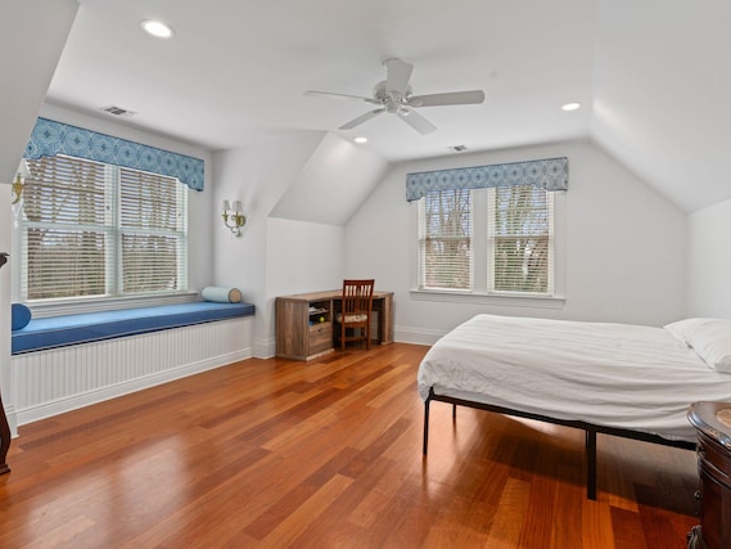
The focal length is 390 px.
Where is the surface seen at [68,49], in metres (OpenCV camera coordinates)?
(-1.96, -1.48, 2.61)

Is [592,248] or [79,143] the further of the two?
[592,248]

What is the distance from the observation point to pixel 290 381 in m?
3.93

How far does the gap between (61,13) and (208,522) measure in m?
2.76

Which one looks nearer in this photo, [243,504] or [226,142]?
[243,504]

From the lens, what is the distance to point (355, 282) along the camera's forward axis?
199 inches

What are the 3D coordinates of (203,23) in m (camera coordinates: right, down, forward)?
(-0.95, -1.48, 2.32)

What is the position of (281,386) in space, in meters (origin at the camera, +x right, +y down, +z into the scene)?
(-0.80, 1.08, 3.77)

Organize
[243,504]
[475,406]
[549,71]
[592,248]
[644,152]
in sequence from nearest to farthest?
1. [243,504]
2. [475,406]
3. [549,71]
4. [644,152]
5. [592,248]

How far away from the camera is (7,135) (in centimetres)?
246

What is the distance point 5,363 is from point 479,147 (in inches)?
193

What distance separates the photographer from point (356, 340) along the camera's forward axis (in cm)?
529

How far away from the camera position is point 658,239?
166 inches

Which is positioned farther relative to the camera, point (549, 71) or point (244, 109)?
point (244, 109)

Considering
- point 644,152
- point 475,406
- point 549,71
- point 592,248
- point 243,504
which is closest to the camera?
point 243,504

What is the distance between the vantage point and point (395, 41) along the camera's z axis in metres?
2.46

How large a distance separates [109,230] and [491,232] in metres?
4.44

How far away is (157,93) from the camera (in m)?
3.29

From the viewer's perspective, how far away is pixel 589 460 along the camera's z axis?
2.01m

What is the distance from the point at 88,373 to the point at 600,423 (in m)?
3.82

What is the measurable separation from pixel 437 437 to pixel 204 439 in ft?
5.25

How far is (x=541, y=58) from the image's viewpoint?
262cm

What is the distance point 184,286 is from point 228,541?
3.75 m
